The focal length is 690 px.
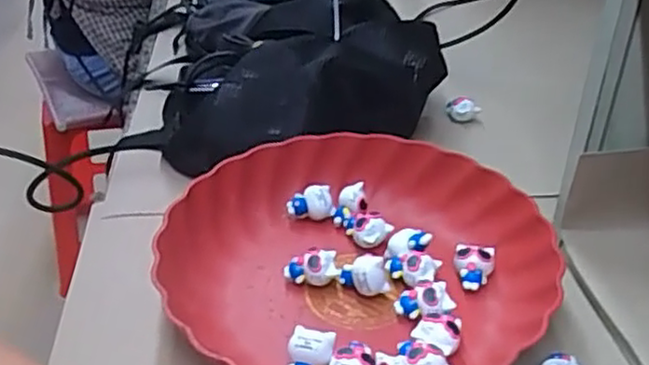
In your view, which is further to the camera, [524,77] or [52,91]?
[52,91]

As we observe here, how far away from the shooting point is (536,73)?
2.375 feet

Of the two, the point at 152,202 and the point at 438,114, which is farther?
the point at 438,114

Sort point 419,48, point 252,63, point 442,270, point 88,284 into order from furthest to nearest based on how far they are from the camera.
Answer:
point 419,48 → point 252,63 → point 88,284 → point 442,270

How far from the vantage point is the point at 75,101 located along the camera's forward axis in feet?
4.35

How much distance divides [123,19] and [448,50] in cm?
70.7

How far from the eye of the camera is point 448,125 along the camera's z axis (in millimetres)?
672

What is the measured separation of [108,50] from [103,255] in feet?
2.60

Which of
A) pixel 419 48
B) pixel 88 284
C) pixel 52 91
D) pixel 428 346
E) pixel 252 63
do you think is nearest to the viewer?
pixel 428 346

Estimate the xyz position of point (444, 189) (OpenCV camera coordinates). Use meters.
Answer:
(0.091, 0.005, 0.515)

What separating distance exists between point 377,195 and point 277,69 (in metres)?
0.14

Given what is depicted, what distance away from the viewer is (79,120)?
1.29m

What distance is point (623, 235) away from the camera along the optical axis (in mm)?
469

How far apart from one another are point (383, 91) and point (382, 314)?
213 mm

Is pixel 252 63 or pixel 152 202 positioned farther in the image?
pixel 252 63

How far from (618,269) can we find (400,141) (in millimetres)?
179

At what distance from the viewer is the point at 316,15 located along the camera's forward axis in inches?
31.19

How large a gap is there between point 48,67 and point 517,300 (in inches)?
47.74

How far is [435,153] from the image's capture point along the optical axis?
1.705 feet

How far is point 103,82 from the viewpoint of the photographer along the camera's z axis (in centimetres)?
118.7

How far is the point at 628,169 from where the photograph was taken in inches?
17.89

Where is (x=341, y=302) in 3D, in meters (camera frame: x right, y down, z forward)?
(0.012, 0.078, 0.446)

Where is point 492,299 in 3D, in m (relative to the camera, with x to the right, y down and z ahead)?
(0.110, 0.076, 0.445)
